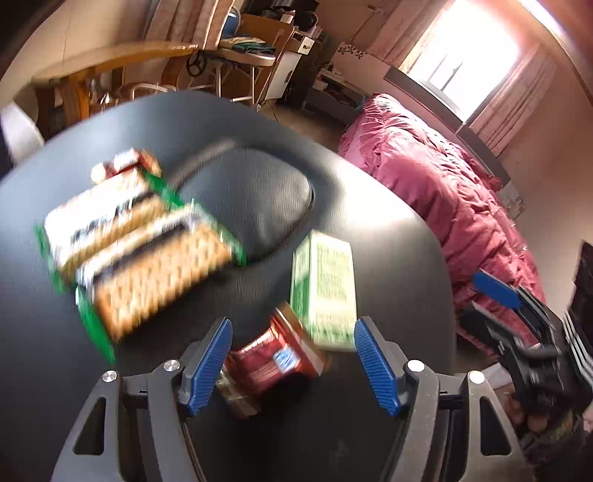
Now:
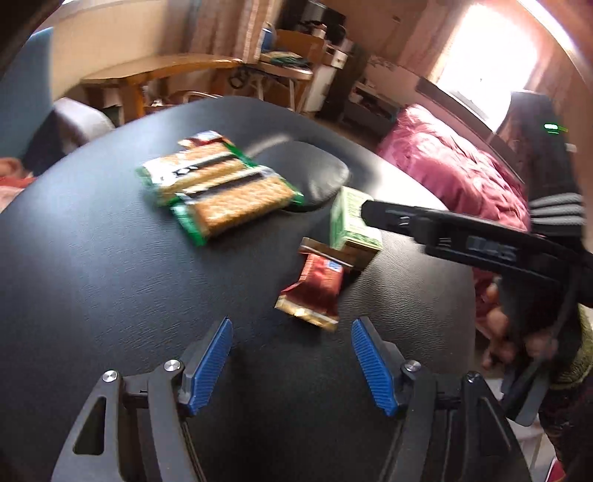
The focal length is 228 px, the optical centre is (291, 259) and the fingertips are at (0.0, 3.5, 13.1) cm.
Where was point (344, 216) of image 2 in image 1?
[310, 288]
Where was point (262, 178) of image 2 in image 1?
[186, 231]
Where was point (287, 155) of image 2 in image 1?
[228, 175]
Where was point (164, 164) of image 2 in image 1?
[62, 221]
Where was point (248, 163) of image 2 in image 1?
[173, 200]
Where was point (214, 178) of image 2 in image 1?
[121, 240]
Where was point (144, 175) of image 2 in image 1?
[42, 241]
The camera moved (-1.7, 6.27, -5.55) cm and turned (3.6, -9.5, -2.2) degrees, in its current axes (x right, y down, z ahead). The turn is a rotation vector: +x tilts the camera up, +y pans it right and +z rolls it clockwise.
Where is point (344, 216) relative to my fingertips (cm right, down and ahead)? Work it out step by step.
In image 1: (310, 288)
Lens distortion: small
With the camera's turn undone = (310, 288) rotated by (-3.6, 9.5, 2.2) degrees = (348, 305)
Parallax in y = 305 − 216 = 89 px
Pixels from centre = 305 − 259 = 46 px
Depth = (focal length × move down − pixels from centre × move ahead) / parallax = (228 × 6.27 − 46 × (-5.55)) / 89 = (1429.56 − (-255.3)) / 89 = 1684.86 / 89 = 18.9 cm
Right of the camera ≈ 4.5 cm
Down from the camera ≈ -3.7 cm
From the fingertips = (right, down, depth) − fingertips = (4.5, -3.7, 18.9) − (0.0, 3.5, 13.1) = (4.5, -7.2, 5.8) cm
Is that point where the fingertips would close? no
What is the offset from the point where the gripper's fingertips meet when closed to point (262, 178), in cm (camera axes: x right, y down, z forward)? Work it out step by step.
In image 1: (186, 231)
Lens distortion: small
With the camera's turn undone = (186, 231) rotated by (-3.6, 9.5, 2.2) degrees = (230, 244)
Parallax in y = 244 − 178 = 66 px
Pixels from centre = 244 − 259 = -15 px
Depth = (focal length × move down − pixels from centre × move ahead) / parallax = (228 × 6.27 − (-15) × (-5.55)) / 66 = (1429.56 − 83.25) / 66 = 1346.31 / 66 = 20.4 cm
Right of the camera ≈ -2.7 cm
Down from the camera ≈ -7.7 cm
From the fingertips = (right, down, depth) − fingertips = (-2.7, -7.7, 20.4) − (0.0, 3.5, 13.1) = (-2.7, -11.2, 7.3) cm
Is that point where the fingertips would close? no
